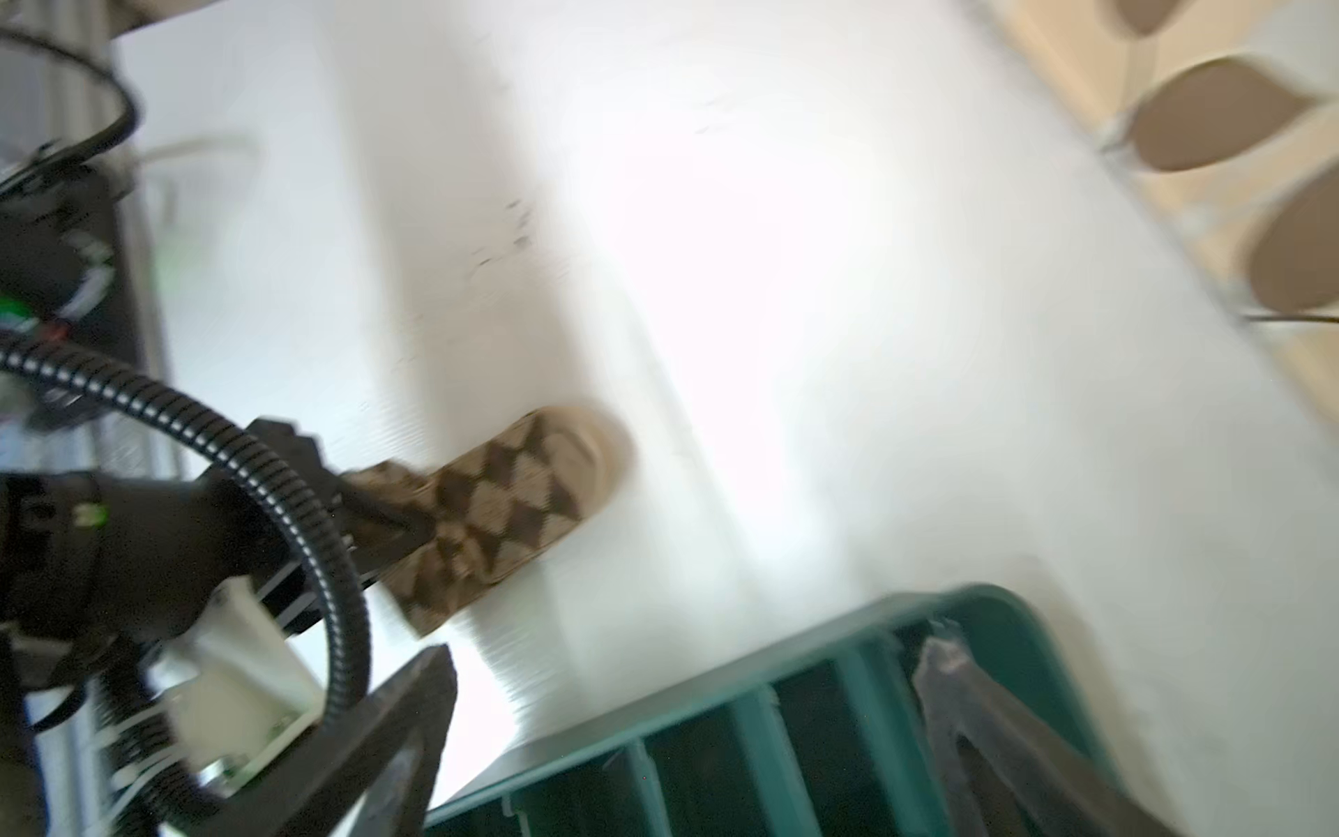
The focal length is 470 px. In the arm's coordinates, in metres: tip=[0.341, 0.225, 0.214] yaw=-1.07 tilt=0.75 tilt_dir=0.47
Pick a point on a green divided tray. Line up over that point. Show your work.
Green divided tray: pixel (811, 762)
Spot straight below the gripper: (671, 593)
Error right in the image ≈ 0.078 m
Error up in the image ≈ -0.085 m
Image right, in the arm's axes = (cos(yaw), sin(yaw)) = (cos(-1.07), sin(-1.07)) = (0.480, -0.877)
Image up, in the arm's axes = (-sin(yaw), cos(yaw)) = (0.877, 0.480)
Move = error right · image right + error up · image up = 0.078 · (0.480, -0.877) + (-0.085) · (0.877, 0.480) = (-0.037, -0.109) m
New position = tip + move = (0.341, 0.225) + (-0.037, -0.109) = (0.304, 0.116) m
Length of the move = √((-0.037)² + (-0.109)²) = 0.115 m
Lined up before moving (within 0.02 m)? 0.115 ≥ 0.02, so no
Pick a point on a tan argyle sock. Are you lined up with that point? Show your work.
Tan argyle sock: pixel (513, 495)
Spot straight below the gripper: (671, 593)
Error right in the image ≈ -0.101 m
Error up in the image ≈ 0.055 m
Image right, in the arm's axes = (cos(yaw), sin(yaw)) = (cos(-1.07), sin(-1.07)) = (0.480, -0.877)
Image up, in the arm's axes = (-sin(yaw), cos(yaw)) = (0.877, 0.480)
Move = error right · image right + error up · image up = -0.101 · (0.480, -0.877) + 0.055 · (0.877, 0.480) = (0.000, 0.115) m
New position = tip + move = (0.341, 0.225) + (0.000, 0.115) = (0.341, 0.340) m
Length of the move = √(0.000² + 0.115²) = 0.115 m
Lined up (within 0.02 m)? 0.115 ≥ 0.02, so no
